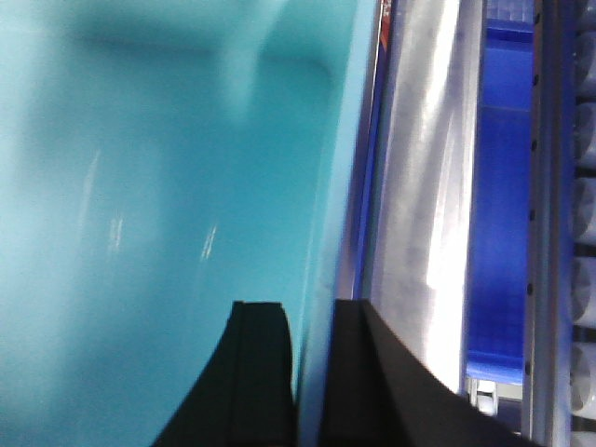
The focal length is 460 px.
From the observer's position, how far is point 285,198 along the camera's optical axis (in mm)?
211

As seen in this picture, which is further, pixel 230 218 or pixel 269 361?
pixel 230 218

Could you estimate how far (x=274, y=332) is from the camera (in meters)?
0.10

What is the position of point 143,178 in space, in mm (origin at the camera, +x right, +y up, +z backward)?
(-67, 13, -202)

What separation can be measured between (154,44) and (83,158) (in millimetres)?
65

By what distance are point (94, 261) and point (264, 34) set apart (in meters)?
0.13

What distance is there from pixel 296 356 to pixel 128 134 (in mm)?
141

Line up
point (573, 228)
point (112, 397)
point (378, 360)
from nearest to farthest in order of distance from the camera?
point (378, 360) < point (112, 397) < point (573, 228)

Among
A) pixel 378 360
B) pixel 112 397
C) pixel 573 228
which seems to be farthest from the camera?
pixel 573 228

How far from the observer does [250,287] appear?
0.21 meters

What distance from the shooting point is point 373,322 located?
0.10 meters

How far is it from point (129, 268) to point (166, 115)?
0.07 metres

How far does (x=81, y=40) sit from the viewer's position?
0.22 m

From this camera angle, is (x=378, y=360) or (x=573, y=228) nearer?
(x=378, y=360)

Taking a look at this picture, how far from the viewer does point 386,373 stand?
0.08m

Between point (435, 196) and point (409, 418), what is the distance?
15.6 centimetres

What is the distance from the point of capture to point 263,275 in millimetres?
206

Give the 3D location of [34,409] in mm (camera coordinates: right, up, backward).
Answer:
(-111, -85, -196)

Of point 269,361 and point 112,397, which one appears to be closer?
point 269,361

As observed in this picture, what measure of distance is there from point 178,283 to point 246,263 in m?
0.03

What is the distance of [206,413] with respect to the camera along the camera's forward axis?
0.07m

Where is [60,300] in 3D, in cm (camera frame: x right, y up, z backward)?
(-10.3, -4.0, -20.2)

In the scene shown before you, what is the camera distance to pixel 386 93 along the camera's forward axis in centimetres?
23.1
